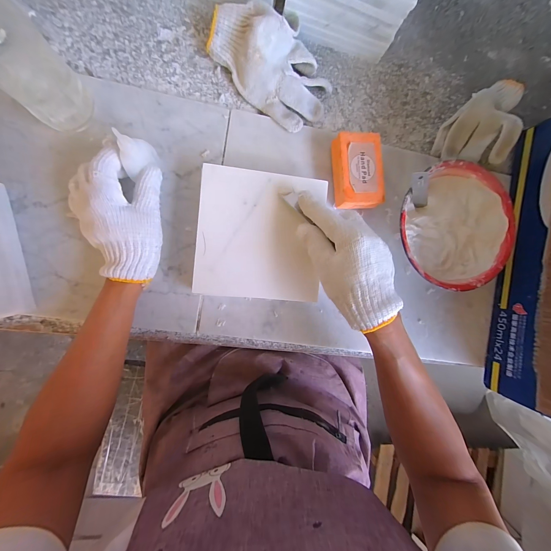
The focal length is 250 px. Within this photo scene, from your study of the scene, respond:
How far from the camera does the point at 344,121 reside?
36.1cm

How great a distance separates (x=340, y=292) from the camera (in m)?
0.249

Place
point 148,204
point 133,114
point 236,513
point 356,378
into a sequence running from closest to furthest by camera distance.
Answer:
point 236,513 < point 148,204 < point 133,114 < point 356,378

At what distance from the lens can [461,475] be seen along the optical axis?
245mm

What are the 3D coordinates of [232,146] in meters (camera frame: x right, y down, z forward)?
(-0.058, -0.174, 0.330)

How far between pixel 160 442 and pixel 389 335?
365 millimetres

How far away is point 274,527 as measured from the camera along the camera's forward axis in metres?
0.198

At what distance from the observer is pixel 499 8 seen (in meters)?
0.395

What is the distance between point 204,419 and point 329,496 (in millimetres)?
187

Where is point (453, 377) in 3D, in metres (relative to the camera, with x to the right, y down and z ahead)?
(0.902, 0.519, 1.251)

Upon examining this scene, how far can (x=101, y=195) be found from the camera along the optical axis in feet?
0.792

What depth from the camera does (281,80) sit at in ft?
1.047

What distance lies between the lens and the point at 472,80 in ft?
1.281

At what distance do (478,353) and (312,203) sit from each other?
0.363 meters

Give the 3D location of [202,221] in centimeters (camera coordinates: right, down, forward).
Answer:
(-8.5, -6.3, 28.7)

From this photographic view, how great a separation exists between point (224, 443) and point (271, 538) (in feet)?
0.417

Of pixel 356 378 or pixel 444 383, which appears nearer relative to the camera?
pixel 356 378

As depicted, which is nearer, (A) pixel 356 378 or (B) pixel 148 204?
(B) pixel 148 204

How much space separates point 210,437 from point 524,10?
2.661ft

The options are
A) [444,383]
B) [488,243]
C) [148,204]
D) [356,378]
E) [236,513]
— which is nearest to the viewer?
[236,513]

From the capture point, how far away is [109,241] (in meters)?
0.254

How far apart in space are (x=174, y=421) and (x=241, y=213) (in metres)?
0.324

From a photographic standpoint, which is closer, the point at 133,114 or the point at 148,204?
the point at 148,204
